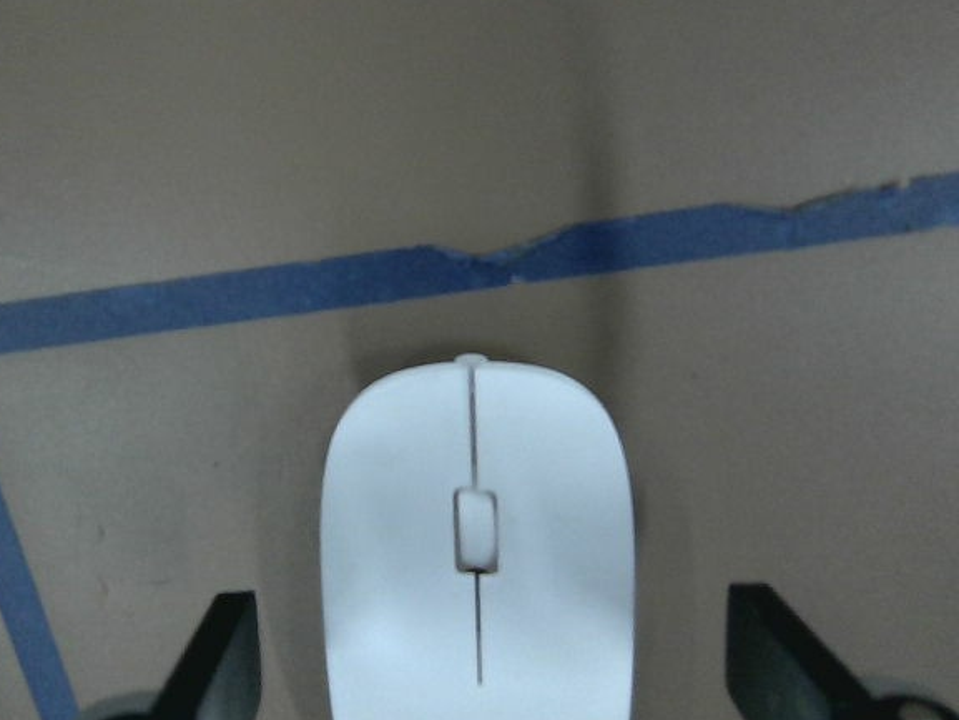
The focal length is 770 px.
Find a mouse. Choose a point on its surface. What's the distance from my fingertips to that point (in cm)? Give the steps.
Where the fingertips would meet: at (487, 604), depth ~ 16.0 cm
Mouse: at (477, 507), depth ~ 13.7 cm
Forward = object depth - fingertip depth = 13.7 - 16.0 = -2.3 cm
Right of the fingertips ~ -0.3 cm
Down from the fingertips ~ -2.5 cm
Distance = sqrt(forward**2 + right**2 + down**2) = sqrt((-2.3)**2 + (-0.3)**2 + (-2.5)**2) = 3.4 cm
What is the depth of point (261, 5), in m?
0.132
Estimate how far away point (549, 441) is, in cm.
13.6
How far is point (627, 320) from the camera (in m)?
0.147
